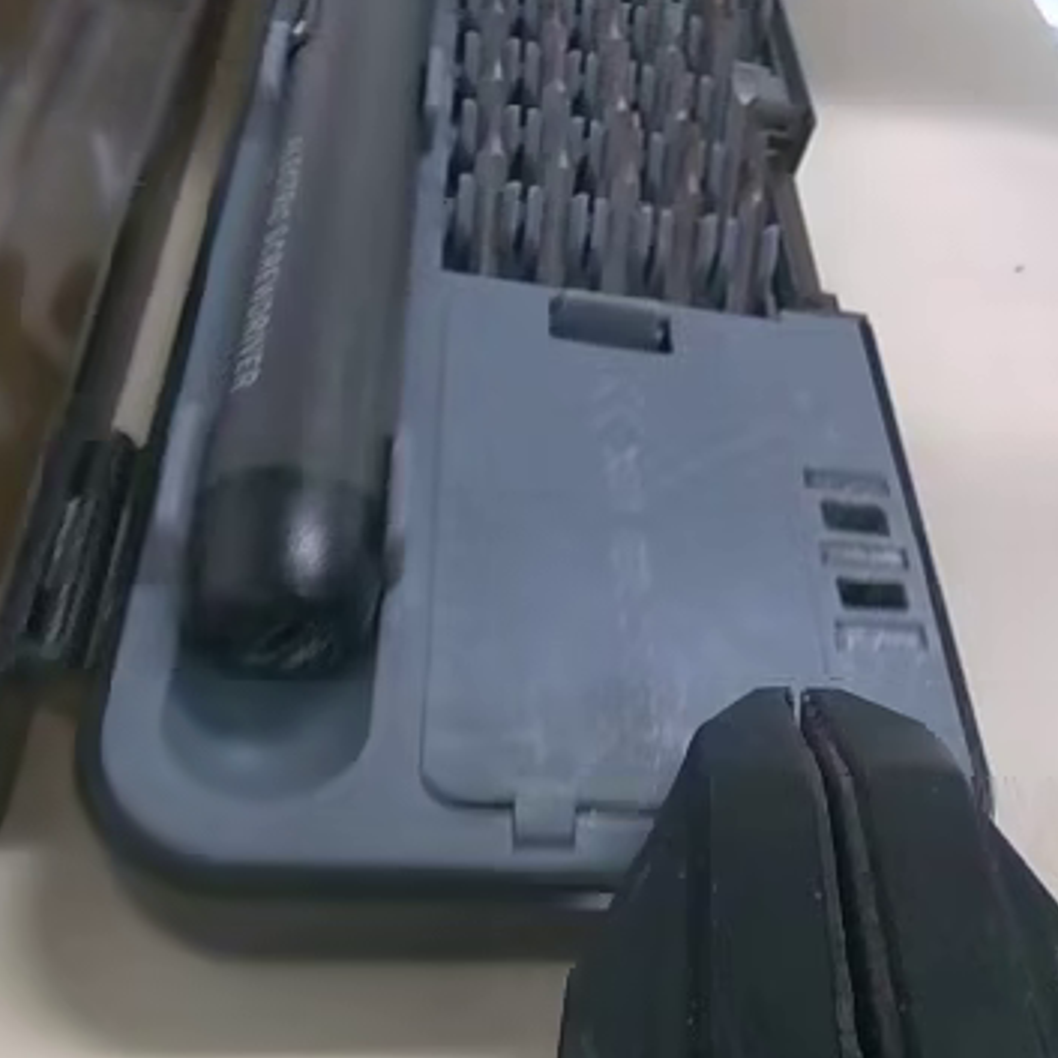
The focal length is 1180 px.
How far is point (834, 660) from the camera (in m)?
0.118
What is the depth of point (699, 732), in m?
0.089
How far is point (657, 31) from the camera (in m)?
0.183
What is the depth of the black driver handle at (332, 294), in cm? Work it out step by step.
Physical span ≈ 1.6 cm
Endpoints: (250, 287), (405, 301)
Span in pixels = √((405 − 250)² + (301 − 287)²) = 156 px
Depth = focal length × physical span ÷ span in pixels = 1180 × 1.6 ÷ 156 = 12.1 cm
